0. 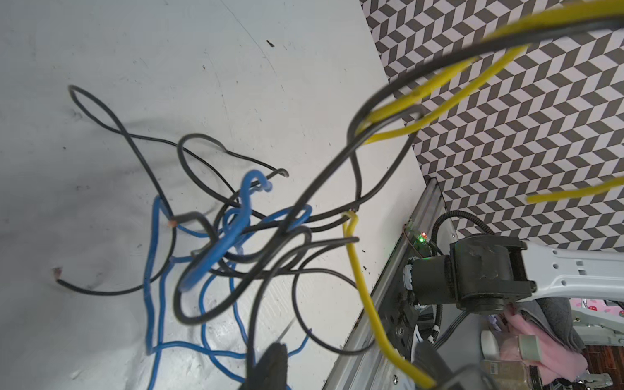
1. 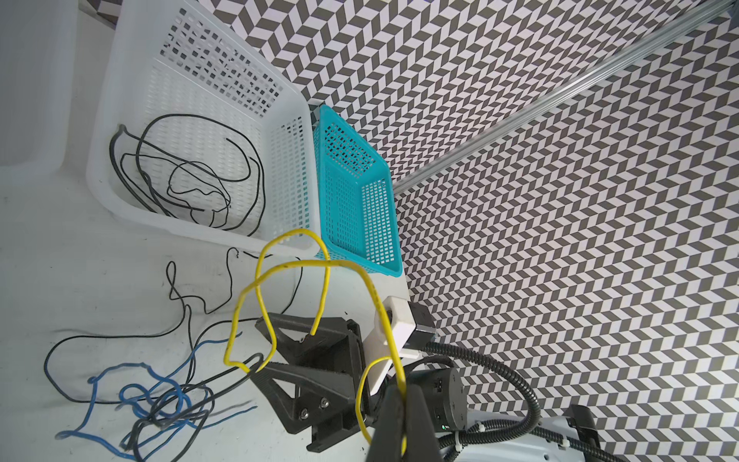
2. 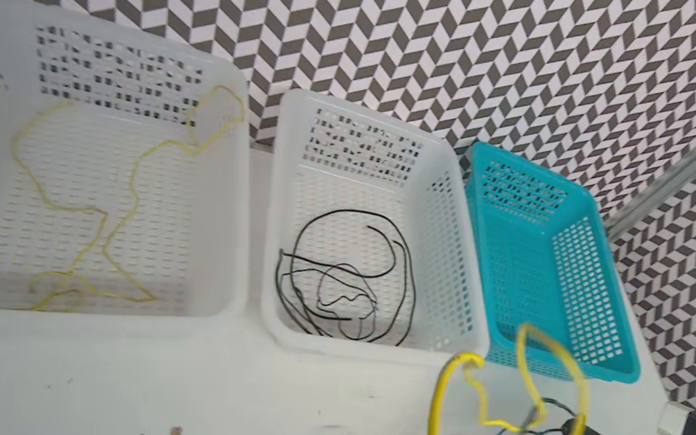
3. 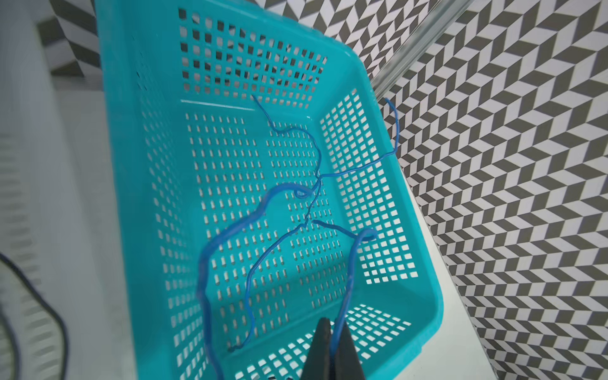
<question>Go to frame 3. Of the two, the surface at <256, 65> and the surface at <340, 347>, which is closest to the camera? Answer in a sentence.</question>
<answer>Weighing the surface at <256, 65> against the surface at <340, 347> for camera distance, the nearer is the surface at <340, 347>.</answer>
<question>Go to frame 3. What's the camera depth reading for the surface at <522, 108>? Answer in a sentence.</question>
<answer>From where the picture was taken, the surface at <522, 108> is about 35.9 centimeters away.</answer>
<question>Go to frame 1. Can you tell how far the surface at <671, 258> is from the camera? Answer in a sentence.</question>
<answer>The distance from the camera to the surface at <671, 258> comes out to 58.0 centimeters.</answer>
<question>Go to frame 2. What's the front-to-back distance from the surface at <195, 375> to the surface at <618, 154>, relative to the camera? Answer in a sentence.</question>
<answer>With the surface at <195, 375> set to zero depth, the surface at <618, 154> sits at 28.3 centimeters.</answer>
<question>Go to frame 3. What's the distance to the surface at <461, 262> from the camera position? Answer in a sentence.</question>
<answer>Looking through the camera, the surface at <461, 262> is about 50.3 centimeters away.</answer>
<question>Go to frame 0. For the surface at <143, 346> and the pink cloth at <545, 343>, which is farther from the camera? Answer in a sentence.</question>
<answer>Of the two, the surface at <143, 346> and the pink cloth at <545, 343>, the farther is the pink cloth at <545, 343>.</answer>
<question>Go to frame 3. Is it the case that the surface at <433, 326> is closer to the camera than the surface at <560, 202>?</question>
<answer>yes</answer>
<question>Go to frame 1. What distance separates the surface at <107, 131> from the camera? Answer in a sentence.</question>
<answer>The distance between the lens and the surface at <107, 131> is 26.3 centimeters.</answer>
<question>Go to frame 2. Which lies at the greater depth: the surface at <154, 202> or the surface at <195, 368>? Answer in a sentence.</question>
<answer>Of the surface at <154, 202> and the surface at <195, 368>, the camera is farther from the surface at <154, 202>.</answer>
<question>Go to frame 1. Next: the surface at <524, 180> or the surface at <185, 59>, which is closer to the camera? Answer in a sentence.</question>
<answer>In the depth comparison of the surface at <524, 180> and the surface at <185, 59>, the closer one is the surface at <185, 59>.</answer>
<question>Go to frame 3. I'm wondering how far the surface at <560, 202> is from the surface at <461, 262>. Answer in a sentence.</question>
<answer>The distance of the surface at <461, 262> from the surface at <560, 202> is about 20.9 centimeters.</answer>
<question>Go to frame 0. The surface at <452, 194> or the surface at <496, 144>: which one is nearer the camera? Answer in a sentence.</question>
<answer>Looking at the surface at <452, 194> and the surface at <496, 144>, what sits nearer the lens is the surface at <496, 144>.</answer>
